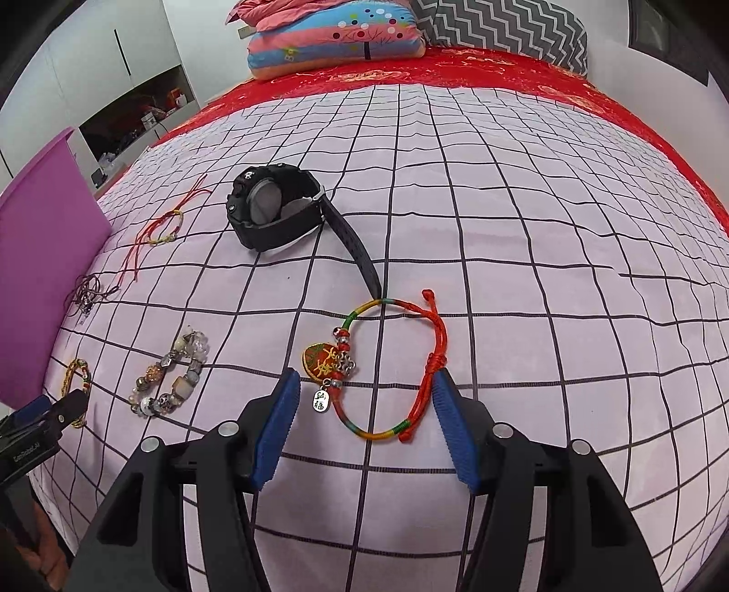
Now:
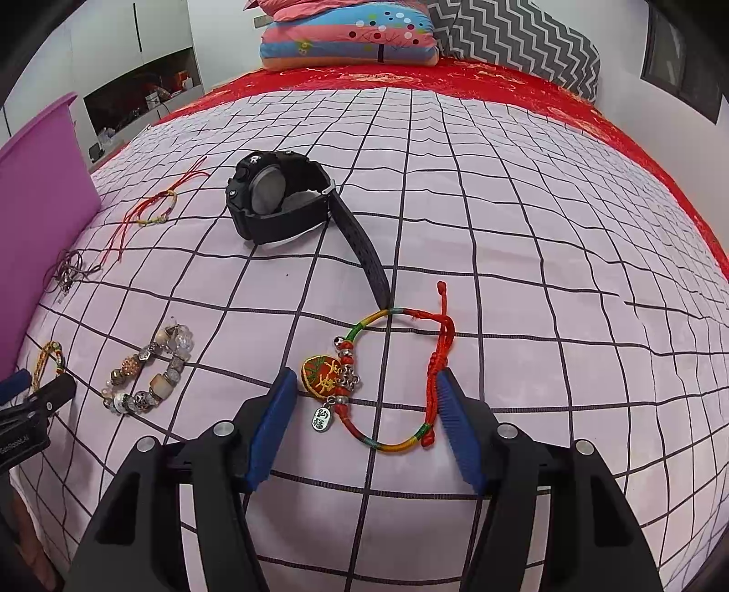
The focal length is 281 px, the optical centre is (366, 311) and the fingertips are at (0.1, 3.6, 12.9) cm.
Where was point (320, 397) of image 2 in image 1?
[318, 381]
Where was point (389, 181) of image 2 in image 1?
[379, 179]
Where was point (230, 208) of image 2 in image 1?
[231, 222]
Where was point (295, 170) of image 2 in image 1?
[289, 180]
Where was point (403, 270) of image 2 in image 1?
[394, 262]
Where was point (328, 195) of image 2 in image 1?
[318, 201]
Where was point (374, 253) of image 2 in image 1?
[364, 250]
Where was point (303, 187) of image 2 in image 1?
[298, 195]
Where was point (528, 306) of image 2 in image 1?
[517, 285]
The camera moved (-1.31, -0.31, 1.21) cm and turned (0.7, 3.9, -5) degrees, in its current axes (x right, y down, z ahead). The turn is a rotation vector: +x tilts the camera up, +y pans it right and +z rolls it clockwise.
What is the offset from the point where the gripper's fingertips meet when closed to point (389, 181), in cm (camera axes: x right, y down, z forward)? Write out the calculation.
Match in image 1: (379, 179)
Lens distortion: small
Without the rotation = (379, 179) rotated by (-0.7, -3.9, 5) degrees = (371, 184)
Disparity in x = 371 - 389 = -18 px
Pixels from centre = 371 - 366 = 5 px
Depth = (focal length * move right - pixels from centre * move ahead) / disparity = (281 * (-1.31) - 5 * 1.21) / (-18) = (-368.11 - 6.05) / (-18) = -374.16 / (-18) = 20.8 cm
Right of the camera ~ 1.8 cm
Down from the camera ~ -10.5 cm
Offset = (right, down, depth) - fingertips = (1.8, -10.5, 20.8) - (0.1, 3.6, 12.9) = (1.7, -14.1, 7.9) cm
Would the fingertips close on that exact spot? no
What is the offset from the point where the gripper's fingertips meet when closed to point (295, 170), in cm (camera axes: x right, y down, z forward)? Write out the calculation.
Match in image 1: (289, 180)
Lens distortion: large, but it mostly cancels out here
Without the rotation = (289, 180) rotated by (-0.7, -3.9, 5) degrees = (280, 174)
Disparity in x = 280 - 295 = -15 px
Pixels from centre = 280 - 366 = -86 px
Depth = (focal length * move right - pixels from centre * move ahead) / disparity = (281 * (-1.31) - (-86) * 1.21) / (-15) = (-368.11 - (-104.06)) / (-15) = -264.05 / (-15) = 17.6 cm
Right of the camera ~ -5.0 cm
Down from the camera ~ -10.0 cm
Offset = (right, down, depth) - fingertips = (-5.0, -10.0, 17.6) - (0.1, 3.6, 12.9) = (-5.1, -13.6, 4.7) cm
Would the fingertips close on that exact spot? no
